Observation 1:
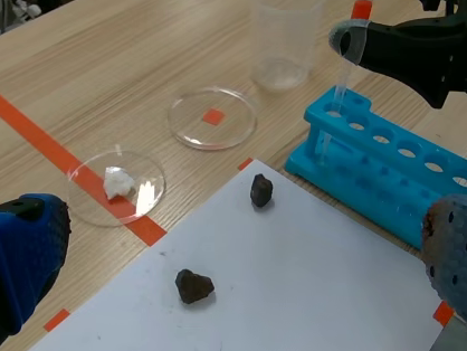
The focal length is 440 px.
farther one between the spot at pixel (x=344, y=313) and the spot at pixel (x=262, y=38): the spot at pixel (x=262, y=38)
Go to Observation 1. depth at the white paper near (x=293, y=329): 31.5 cm
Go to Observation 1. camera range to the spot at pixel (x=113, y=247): 35.6 cm
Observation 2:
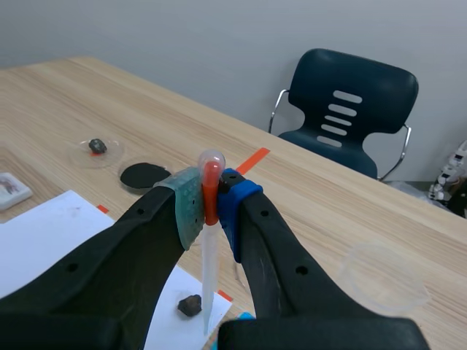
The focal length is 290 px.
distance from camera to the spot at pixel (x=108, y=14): 101.9 cm
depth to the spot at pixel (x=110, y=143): 53.6 cm
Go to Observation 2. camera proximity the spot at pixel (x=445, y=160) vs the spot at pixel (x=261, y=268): the spot at pixel (x=261, y=268)
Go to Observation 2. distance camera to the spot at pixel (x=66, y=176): 45.2 cm
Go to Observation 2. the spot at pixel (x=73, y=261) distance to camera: 6.4 cm
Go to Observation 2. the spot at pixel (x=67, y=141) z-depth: 52.3 cm
